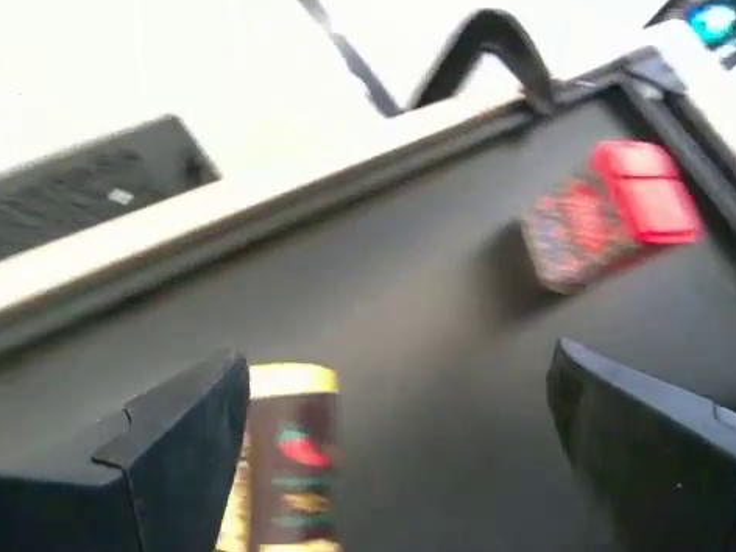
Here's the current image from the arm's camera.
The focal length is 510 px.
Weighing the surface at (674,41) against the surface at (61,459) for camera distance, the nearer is the surface at (61,459).
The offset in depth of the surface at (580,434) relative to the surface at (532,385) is -20.2 cm.
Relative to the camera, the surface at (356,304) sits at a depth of 27.9 cm.
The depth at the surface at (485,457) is 27.0 cm.
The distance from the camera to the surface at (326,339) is 26.6 cm.
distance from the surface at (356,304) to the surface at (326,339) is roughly 2.7 cm
